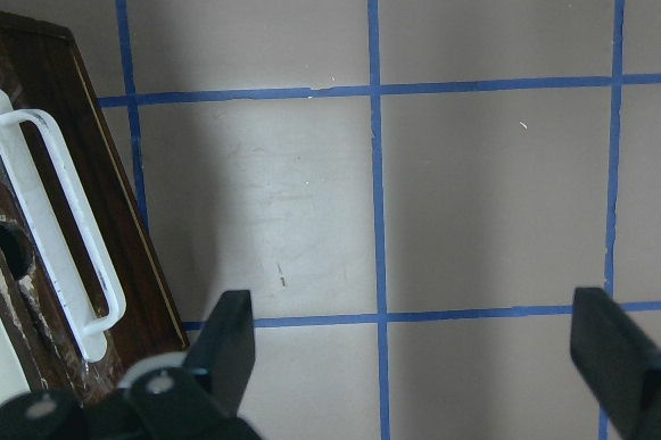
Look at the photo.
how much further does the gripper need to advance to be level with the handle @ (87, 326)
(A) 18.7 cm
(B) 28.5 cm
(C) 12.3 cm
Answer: (A) 18.7 cm
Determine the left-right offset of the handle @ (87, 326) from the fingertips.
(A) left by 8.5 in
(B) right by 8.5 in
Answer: (A) left by 8.5 in
